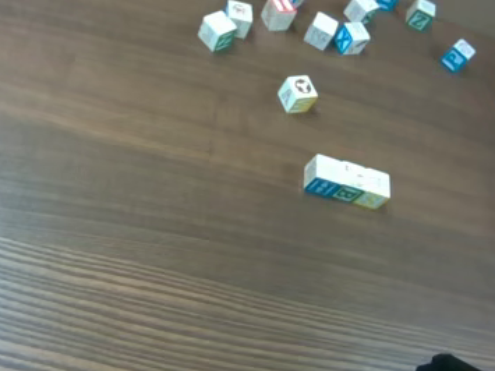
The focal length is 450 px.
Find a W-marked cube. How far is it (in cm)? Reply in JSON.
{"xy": [216, 34], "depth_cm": 52.5}
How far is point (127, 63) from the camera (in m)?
0.50
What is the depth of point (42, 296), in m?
0.37
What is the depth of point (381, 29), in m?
0.66
